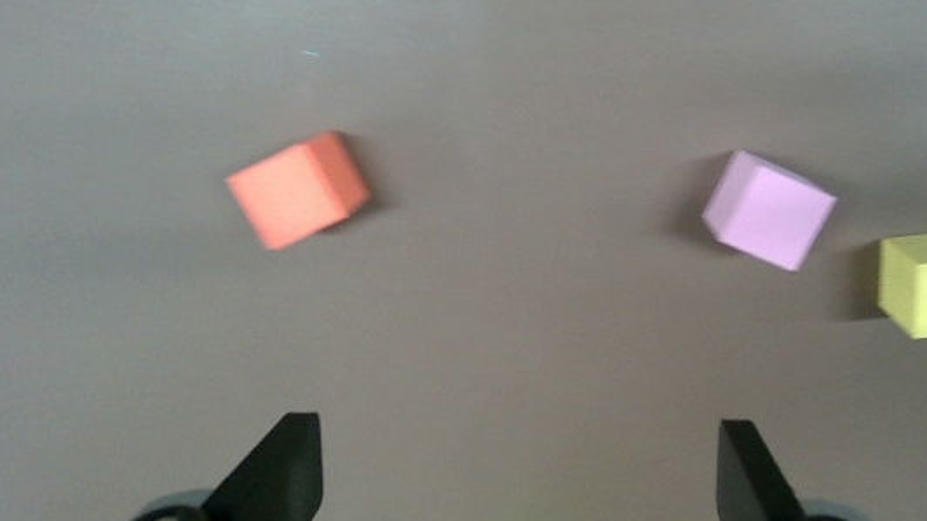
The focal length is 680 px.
Q: Hey, how wide's the cube seen at column 764, row 211?
A: approx. 3.2 inches
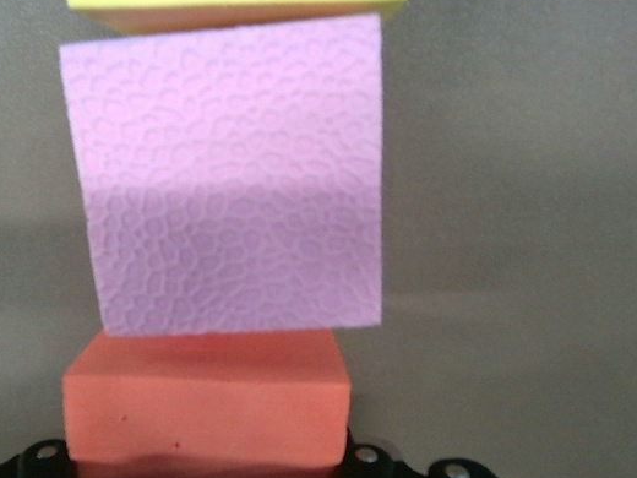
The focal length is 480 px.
Q: Hey, how wide's the pinkish-purple block seen at column 228, row 145?
A: approx. 2.3 inches
